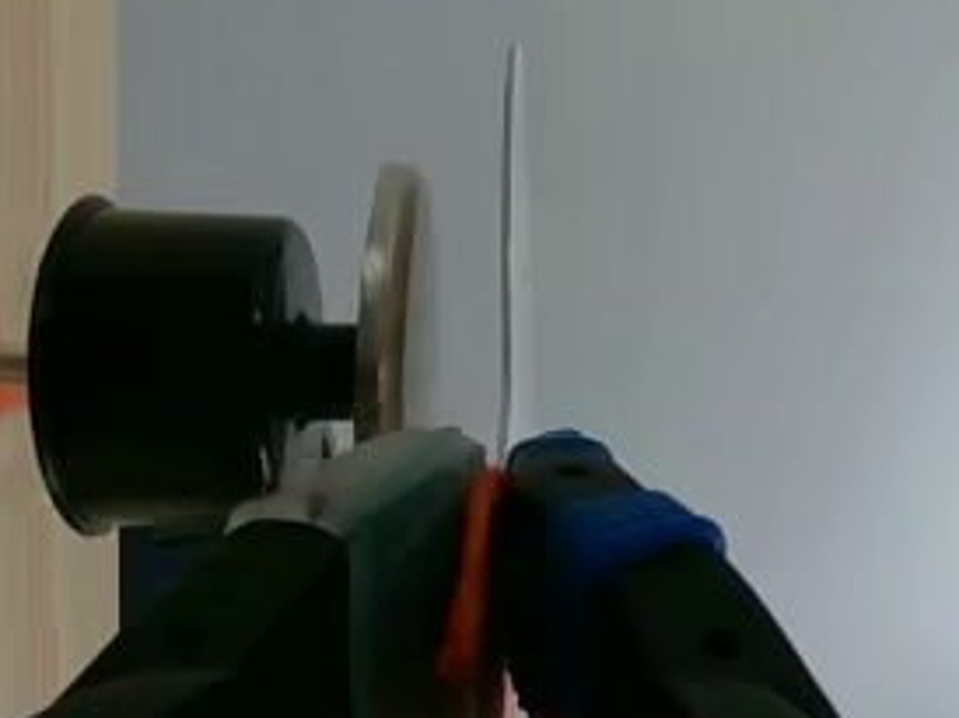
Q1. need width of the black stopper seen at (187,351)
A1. 1.4 in

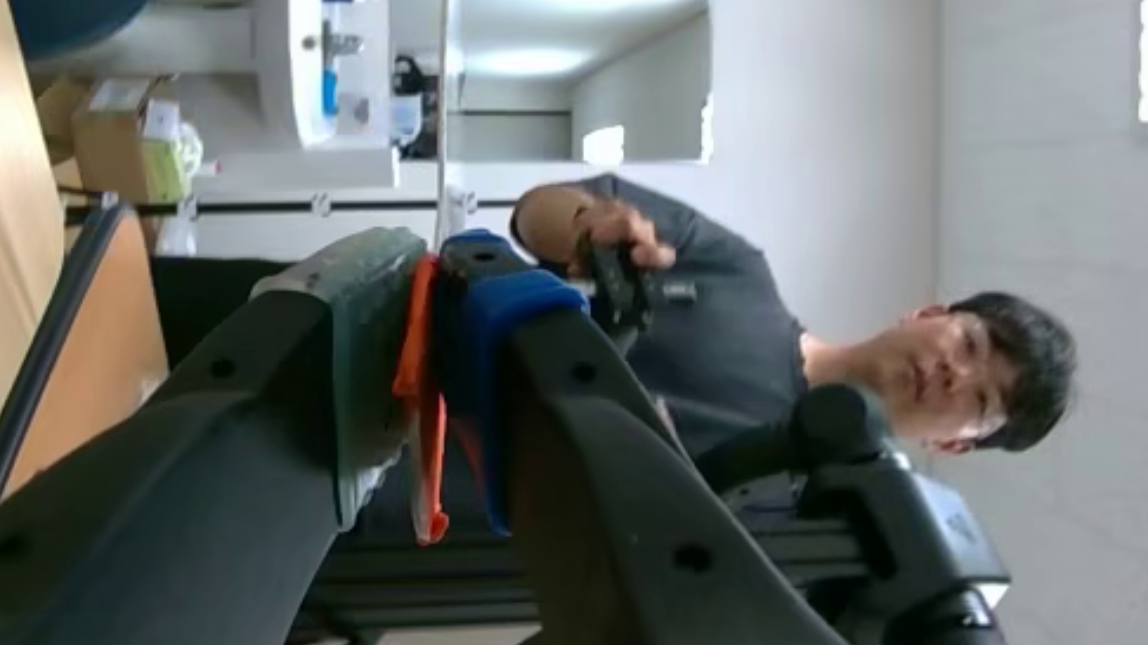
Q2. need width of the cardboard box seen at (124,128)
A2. 8.3 in

